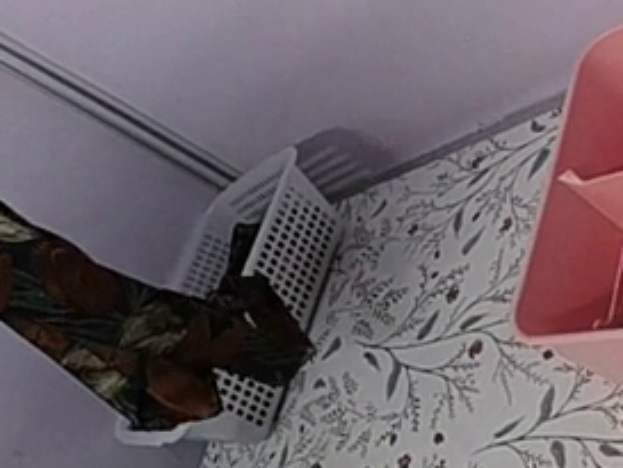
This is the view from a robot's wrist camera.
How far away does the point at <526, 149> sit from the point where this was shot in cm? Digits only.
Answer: 66.4
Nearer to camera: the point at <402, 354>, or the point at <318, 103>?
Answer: point at <402, 354>
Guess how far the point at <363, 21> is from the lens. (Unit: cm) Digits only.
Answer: 70.4
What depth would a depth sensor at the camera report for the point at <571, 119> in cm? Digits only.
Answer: 48.7
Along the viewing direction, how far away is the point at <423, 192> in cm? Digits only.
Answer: 78.2
